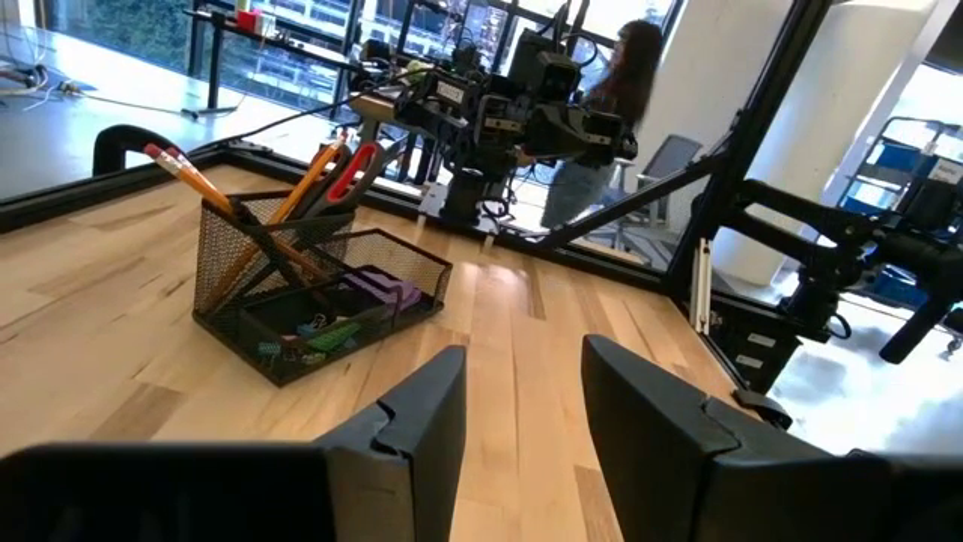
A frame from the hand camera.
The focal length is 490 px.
Q1. Quick check: width of the organizer at (312, 286) in mm? Number only.
A1. 172

Q2. Depth reading at the organizer at (312, 286) in mm? Number only.
A2. 405

